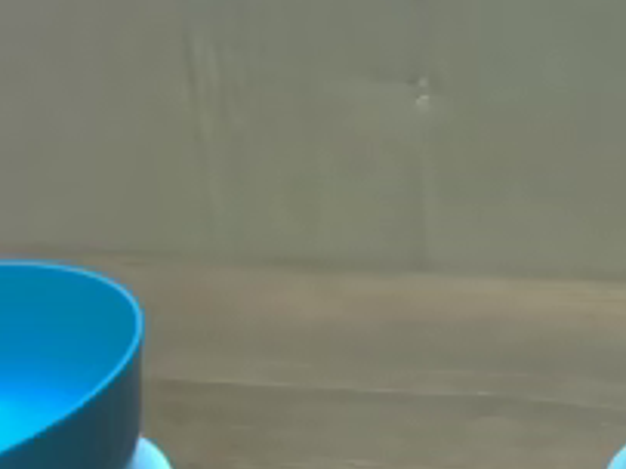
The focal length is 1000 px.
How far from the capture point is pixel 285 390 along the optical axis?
20.88 inches

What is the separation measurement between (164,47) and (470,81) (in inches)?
7.74

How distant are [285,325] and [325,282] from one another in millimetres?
62

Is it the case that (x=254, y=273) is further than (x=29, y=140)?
No

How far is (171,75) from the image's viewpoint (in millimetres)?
684

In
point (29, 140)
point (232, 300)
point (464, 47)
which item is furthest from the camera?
point (29, 140)

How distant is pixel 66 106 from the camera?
0.720m

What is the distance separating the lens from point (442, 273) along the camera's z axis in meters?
0.651

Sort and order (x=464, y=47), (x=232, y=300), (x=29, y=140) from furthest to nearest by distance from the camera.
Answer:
1. (x=29, y=140)
2. (x=232, y=300)
3. (x=464, y=47)

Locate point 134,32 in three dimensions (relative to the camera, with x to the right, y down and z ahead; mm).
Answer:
(-106, -125, 682)

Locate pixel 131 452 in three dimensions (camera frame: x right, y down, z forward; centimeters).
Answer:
(-6.2, 7.8, 37.8)

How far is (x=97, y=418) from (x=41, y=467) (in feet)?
0.081

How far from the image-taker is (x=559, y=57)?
1.917 ft

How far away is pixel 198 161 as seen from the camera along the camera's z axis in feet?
2.292

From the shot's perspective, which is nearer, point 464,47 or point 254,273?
point 464,47

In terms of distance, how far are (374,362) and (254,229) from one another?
0.183 meters

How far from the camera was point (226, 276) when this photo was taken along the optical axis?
0.683 m

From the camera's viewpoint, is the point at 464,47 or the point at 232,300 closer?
the point at 464,47

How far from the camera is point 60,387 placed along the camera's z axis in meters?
0.429

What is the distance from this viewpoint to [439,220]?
648 millimetres

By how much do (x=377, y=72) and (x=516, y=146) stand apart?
3.78 inches

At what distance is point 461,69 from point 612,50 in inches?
3.64

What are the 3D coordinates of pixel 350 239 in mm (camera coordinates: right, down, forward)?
(26, 3, 676)
